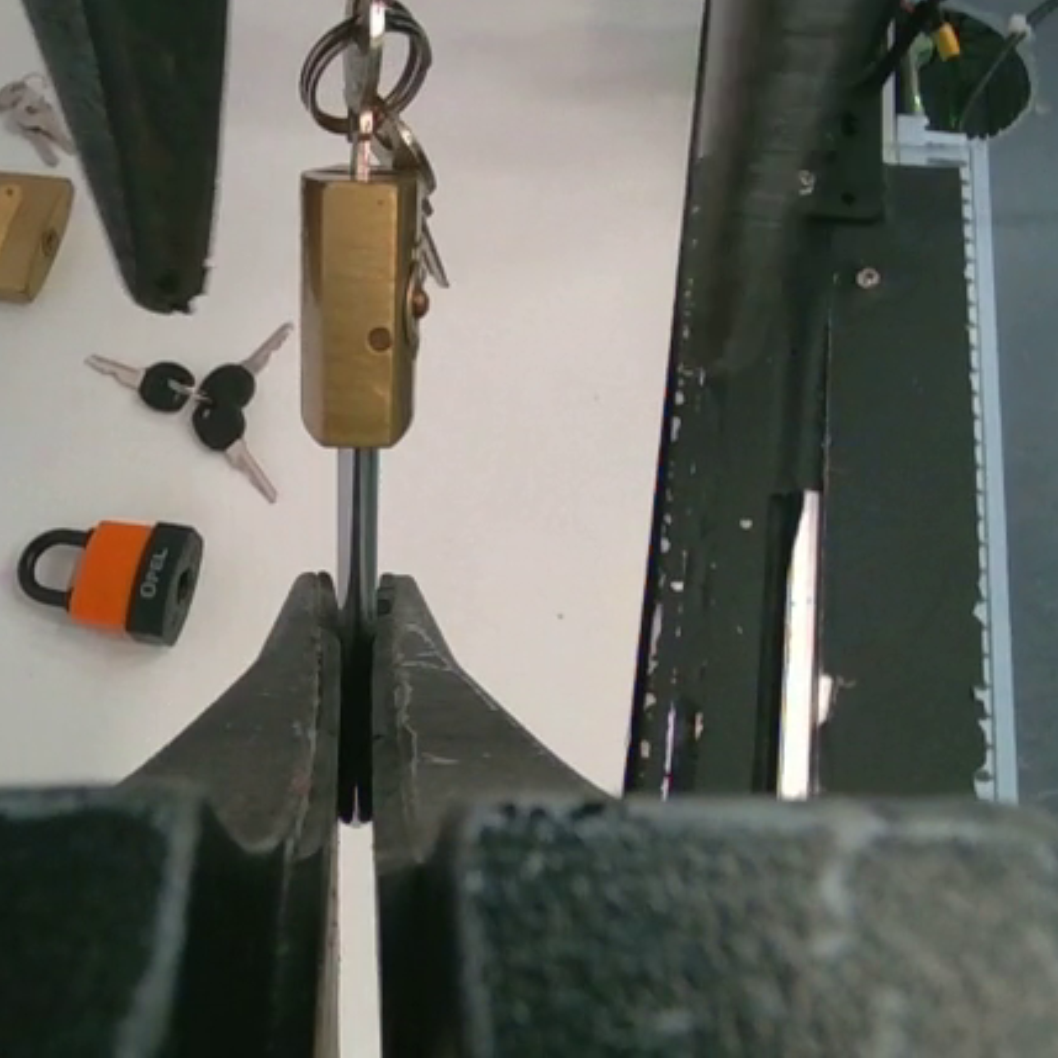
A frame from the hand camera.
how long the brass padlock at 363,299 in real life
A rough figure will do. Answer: roughly 0.03 m
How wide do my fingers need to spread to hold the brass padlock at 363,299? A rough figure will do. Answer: roughly 0.01 m
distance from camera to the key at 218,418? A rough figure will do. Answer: roughly 0.45 m
